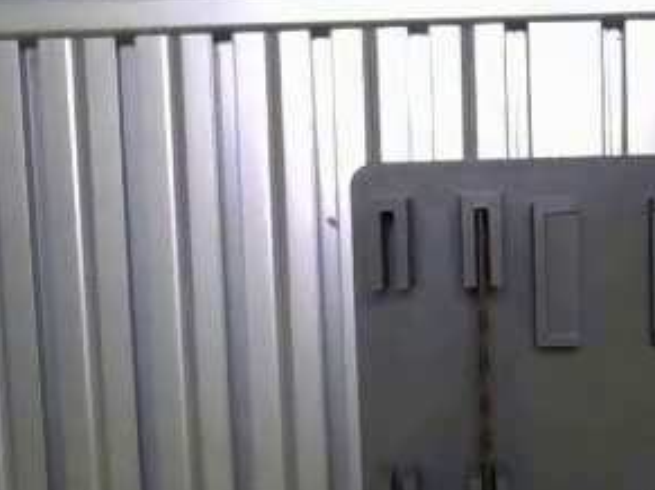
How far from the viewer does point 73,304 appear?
38.8 cm

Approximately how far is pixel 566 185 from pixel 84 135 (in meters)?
0.198

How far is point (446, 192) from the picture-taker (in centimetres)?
35.4

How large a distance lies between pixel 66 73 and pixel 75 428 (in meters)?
0.147

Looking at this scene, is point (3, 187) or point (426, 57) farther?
point (3, 187)

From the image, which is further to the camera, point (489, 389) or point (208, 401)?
point (208, 401)

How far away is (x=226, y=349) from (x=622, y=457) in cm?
17.0

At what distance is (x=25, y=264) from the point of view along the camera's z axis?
0.390 metres

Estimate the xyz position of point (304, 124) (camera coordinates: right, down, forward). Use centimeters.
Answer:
(-0.8, -4.9, 37.2)

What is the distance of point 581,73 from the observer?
354 mm

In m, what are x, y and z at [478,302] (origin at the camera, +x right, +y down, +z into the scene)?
(0.061, 0.023, 0.354)

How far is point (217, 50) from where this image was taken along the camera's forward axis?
37.9cm

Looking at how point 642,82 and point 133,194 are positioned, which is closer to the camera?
point 642,82

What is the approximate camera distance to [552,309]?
0.345m

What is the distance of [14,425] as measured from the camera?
394 millimetres

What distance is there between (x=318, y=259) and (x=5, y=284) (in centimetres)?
13.1

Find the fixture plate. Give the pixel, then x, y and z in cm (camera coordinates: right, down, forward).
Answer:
(620, 412), at (11.9, 6.8, 34.8)

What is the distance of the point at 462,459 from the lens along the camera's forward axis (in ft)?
1.176
